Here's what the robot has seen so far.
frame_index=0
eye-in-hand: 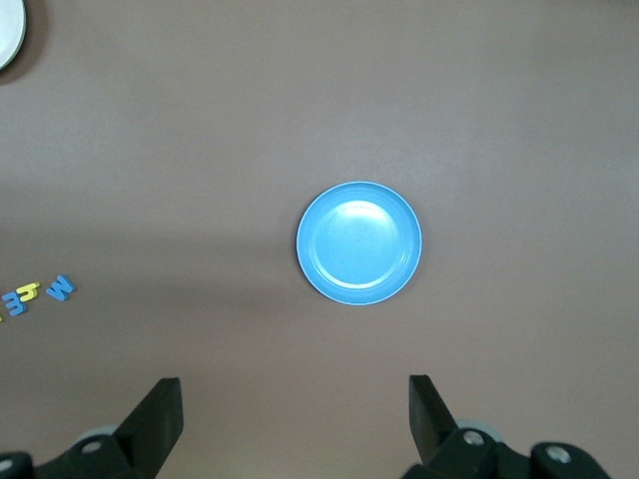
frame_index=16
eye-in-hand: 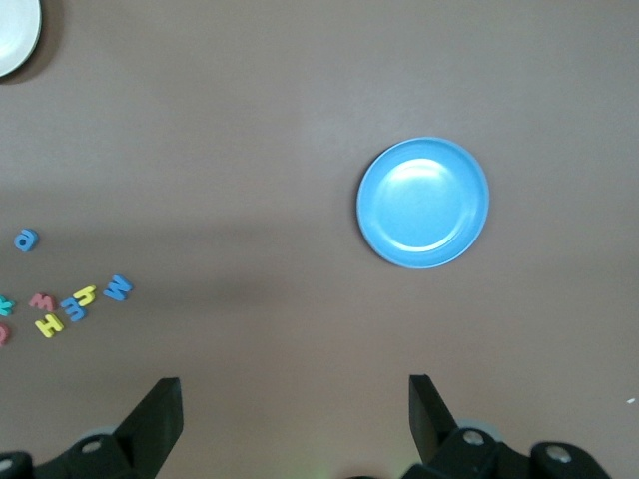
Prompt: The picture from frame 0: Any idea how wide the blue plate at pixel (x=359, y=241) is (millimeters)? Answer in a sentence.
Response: The blue plate at pixel (x=359, y=241) measures 200 mm across.

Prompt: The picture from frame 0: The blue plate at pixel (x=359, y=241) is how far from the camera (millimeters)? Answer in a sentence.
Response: Relative to the camera, the blue plate at pixel (x=359, y=241) sits at a depth of 627 mm.

